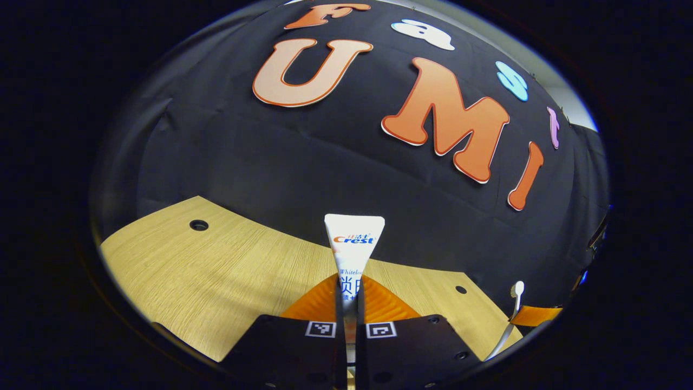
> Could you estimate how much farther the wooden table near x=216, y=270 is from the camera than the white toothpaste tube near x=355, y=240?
Close to 135 millimetres.
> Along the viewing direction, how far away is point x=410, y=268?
Around 560 millimetres.
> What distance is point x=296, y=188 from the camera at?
Depth: 481 millimetres.
